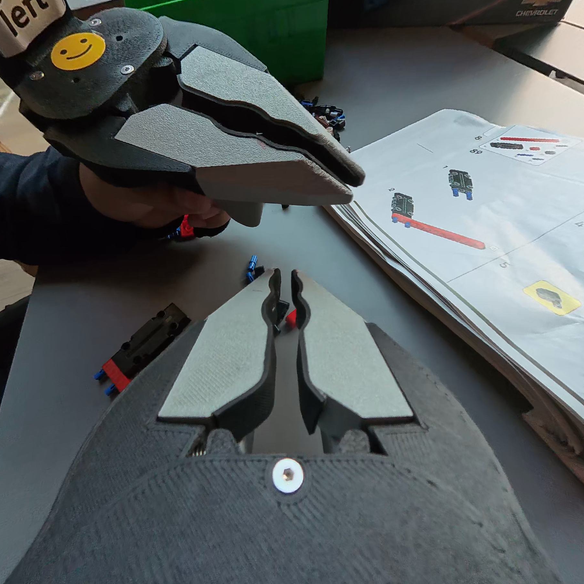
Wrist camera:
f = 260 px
Point (578, 487) — depth?
Answer: It's 125 millimeters away.
From the camera's point of view, is point (246, 239) more than 100 millimeters away?
Answer: Yes.
What's the z-distance of point (513, 252) from the camera?
Answer: The depth is 169 millimeters.
